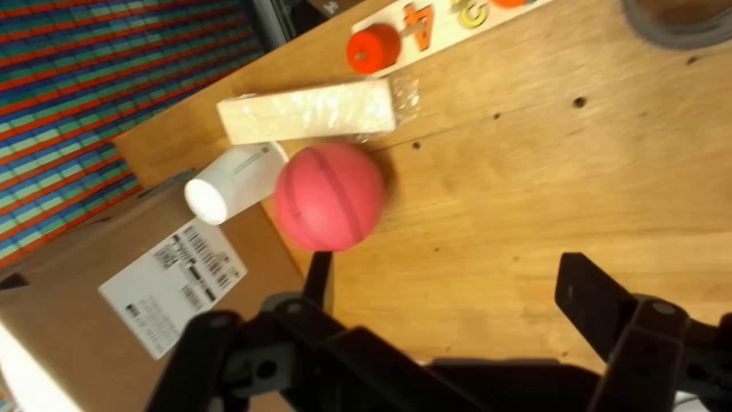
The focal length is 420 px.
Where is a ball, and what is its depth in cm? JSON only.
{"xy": [329, 192], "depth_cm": 42.0}
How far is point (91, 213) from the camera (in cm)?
88.7
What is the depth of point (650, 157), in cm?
35.8
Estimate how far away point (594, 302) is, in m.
0.136
